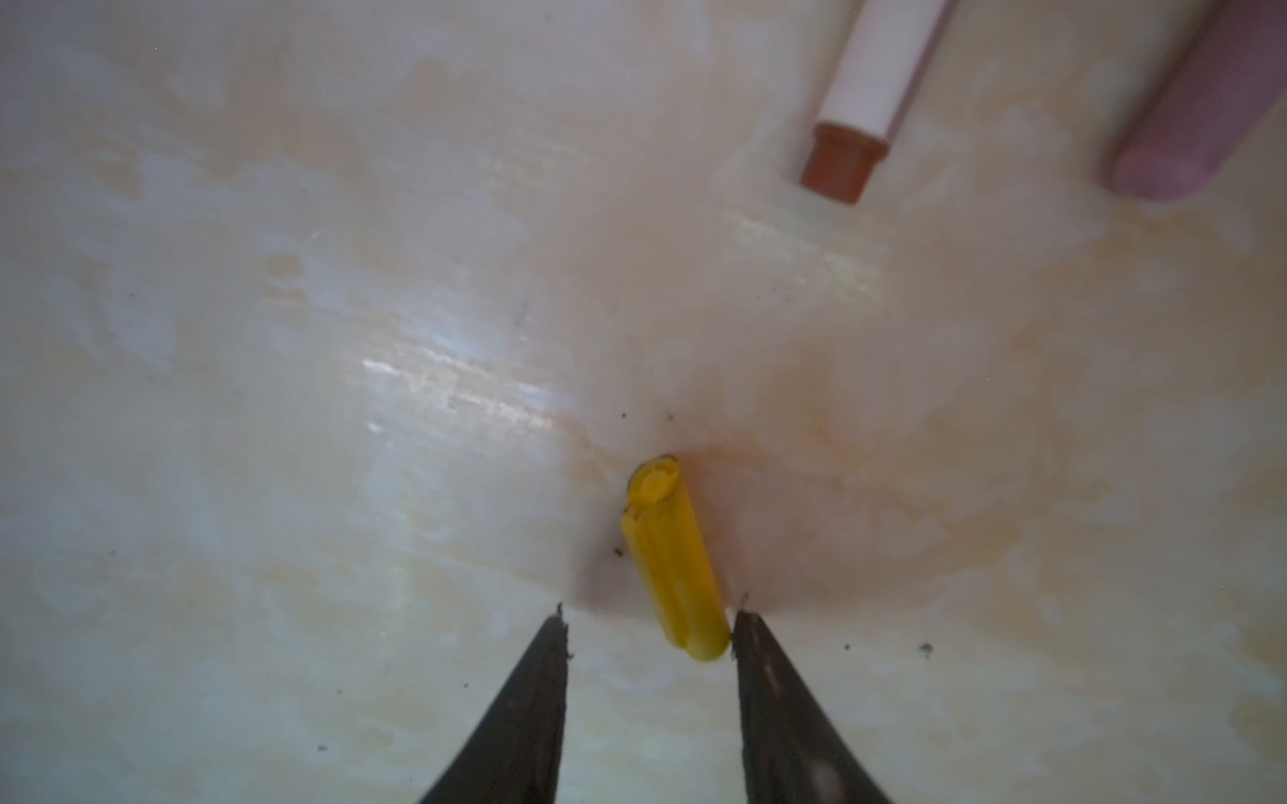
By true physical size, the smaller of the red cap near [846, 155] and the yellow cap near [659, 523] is the red cap.
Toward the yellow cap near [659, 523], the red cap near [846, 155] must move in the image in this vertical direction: down.
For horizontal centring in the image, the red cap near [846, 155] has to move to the left.
